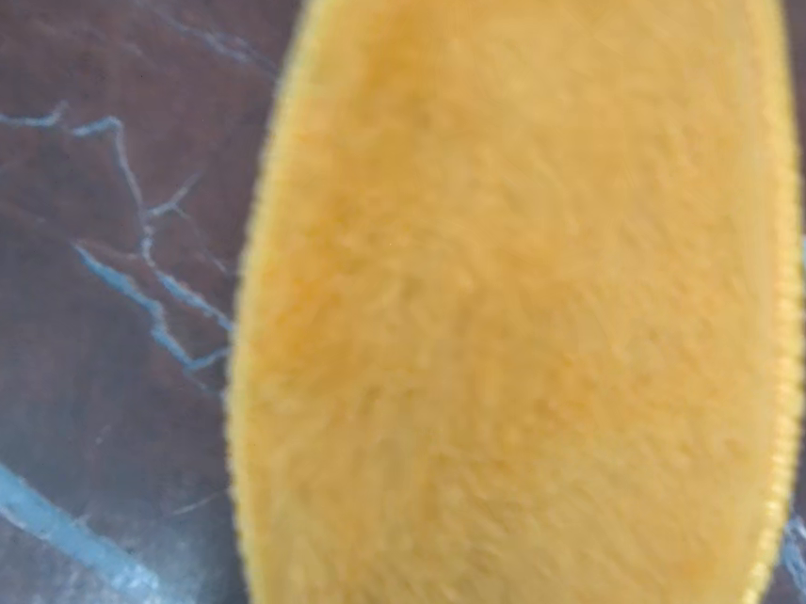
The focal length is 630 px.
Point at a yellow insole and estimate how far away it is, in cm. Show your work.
Pixel: (516, 367)
Endpoints: (233, 361), (801, 361)
Size in pixels = 801 - 233 = 568 px
True size ~ 7.8 cm
Depth = focal length * true size / size in pixels = 630 * 7.8 / 568 = 8.7 cm
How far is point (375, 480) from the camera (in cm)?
8.4
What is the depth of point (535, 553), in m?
0.085
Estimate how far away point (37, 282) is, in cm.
8.8
